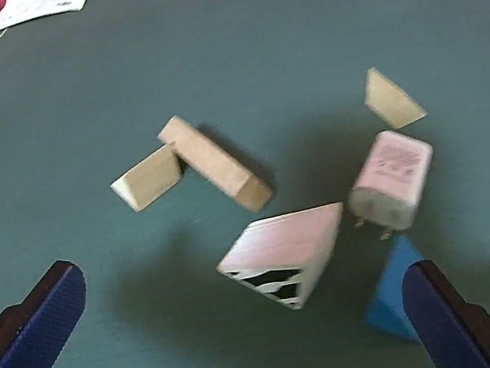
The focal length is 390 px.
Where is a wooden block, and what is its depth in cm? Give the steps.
Pixel: (192, 146)
Endpoints: (165, 125), (265, 203)
Size in pixels = sqrt((265 - 165)**2 + (203 - 125)**2) = 127 px
True size ~ 6.4 cm
Distance = focal length * true size / size in pixels = 390 * 6.4 / 127 = 19.7 cm
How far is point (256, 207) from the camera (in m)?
0.186
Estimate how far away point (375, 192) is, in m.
0.164
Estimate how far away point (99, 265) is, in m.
0.171
